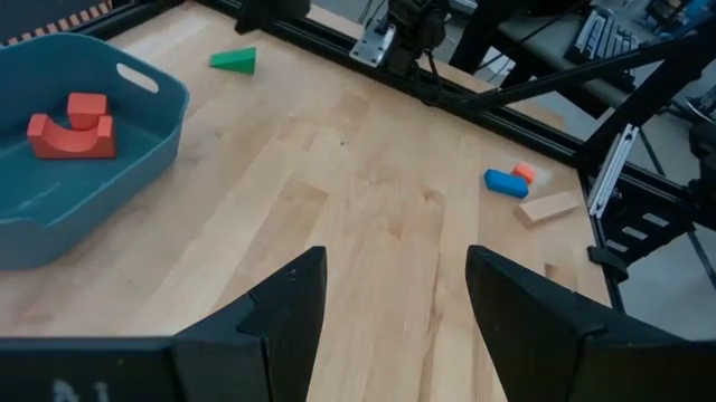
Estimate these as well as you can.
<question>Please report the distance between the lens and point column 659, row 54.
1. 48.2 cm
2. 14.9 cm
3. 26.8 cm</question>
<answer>1</answer>
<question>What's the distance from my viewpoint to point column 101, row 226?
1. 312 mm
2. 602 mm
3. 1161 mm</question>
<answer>1</answer>
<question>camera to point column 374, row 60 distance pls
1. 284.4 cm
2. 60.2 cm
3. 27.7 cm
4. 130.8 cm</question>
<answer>2</answer>
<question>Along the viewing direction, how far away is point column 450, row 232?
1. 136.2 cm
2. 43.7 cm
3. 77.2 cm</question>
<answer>2</answer>
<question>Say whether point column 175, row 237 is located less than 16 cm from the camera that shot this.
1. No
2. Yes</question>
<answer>1</answer>
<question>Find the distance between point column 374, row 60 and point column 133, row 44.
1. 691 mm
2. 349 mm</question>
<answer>2</answer>
